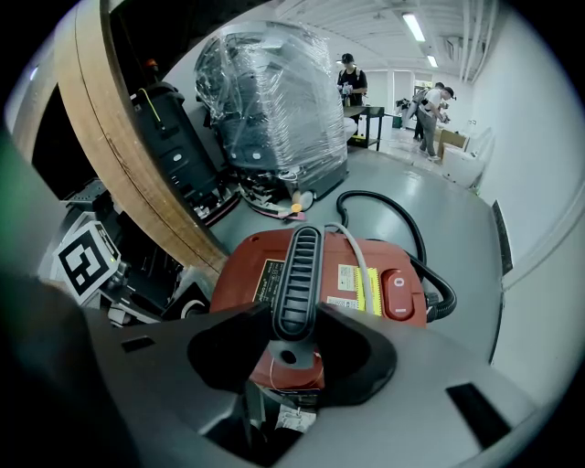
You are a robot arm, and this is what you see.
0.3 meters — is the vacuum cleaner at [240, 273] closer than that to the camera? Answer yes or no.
yes
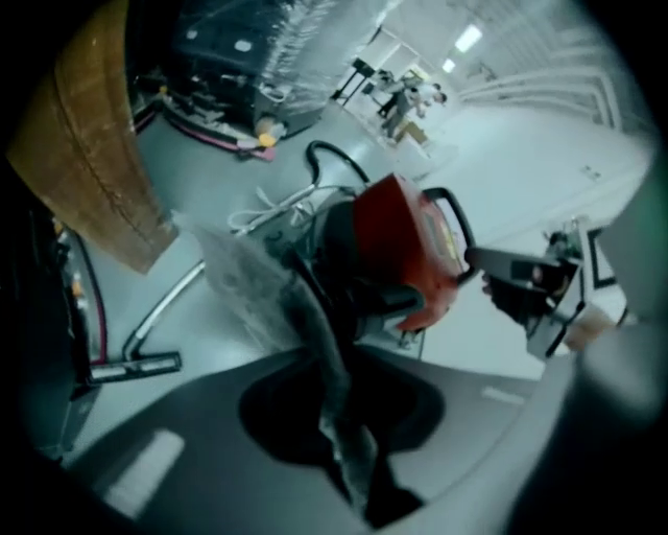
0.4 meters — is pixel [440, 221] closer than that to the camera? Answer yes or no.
yes
